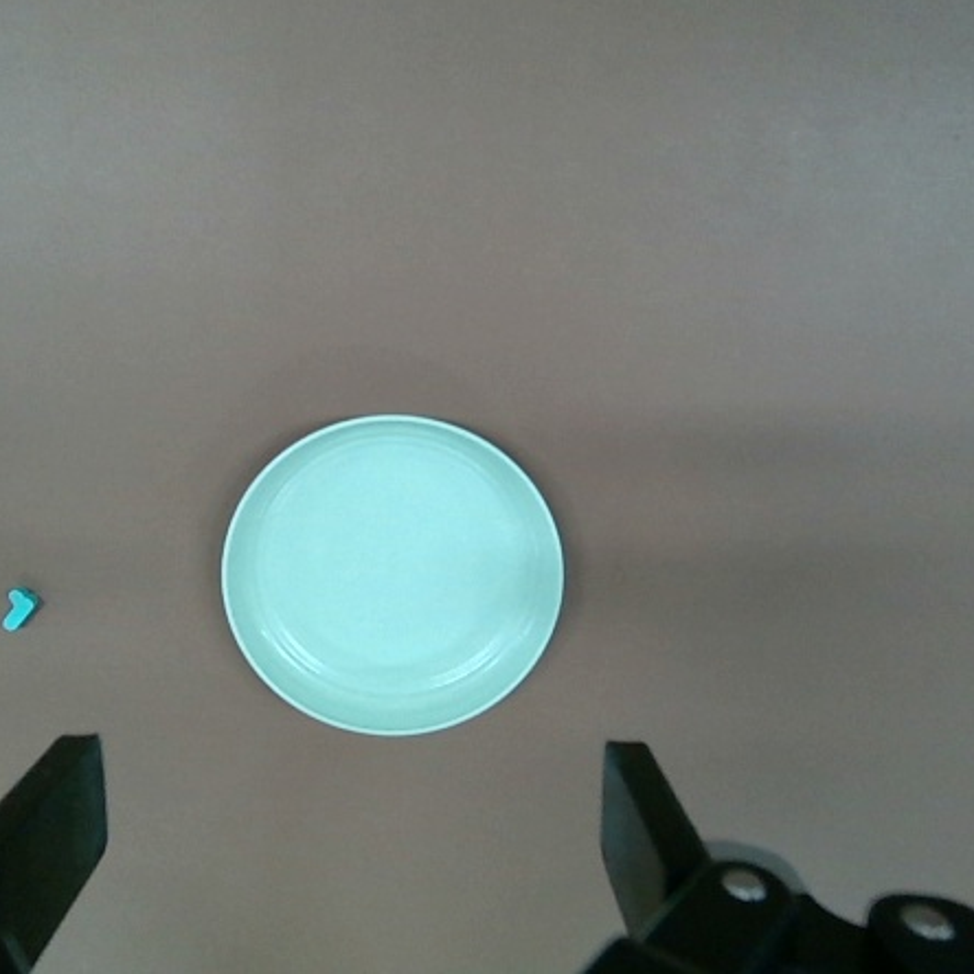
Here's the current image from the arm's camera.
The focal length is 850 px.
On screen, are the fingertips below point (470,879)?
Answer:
No.
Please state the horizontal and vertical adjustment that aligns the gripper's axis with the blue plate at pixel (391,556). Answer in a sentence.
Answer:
To center the blue plate at pixel (391,556) on the tool axis, the gripper moves 0.2 cm left and 4.4 cm down.
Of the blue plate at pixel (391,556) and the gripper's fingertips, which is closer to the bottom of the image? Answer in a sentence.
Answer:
The gripper's fingertips are closer to the bottom edge than the blue plate at pixel (391,556).
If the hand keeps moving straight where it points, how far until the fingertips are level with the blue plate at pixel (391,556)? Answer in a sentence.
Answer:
Along the tool axis, the blue plate at pixel (391,556) sits beyond the tool tip by 34.7 cm.
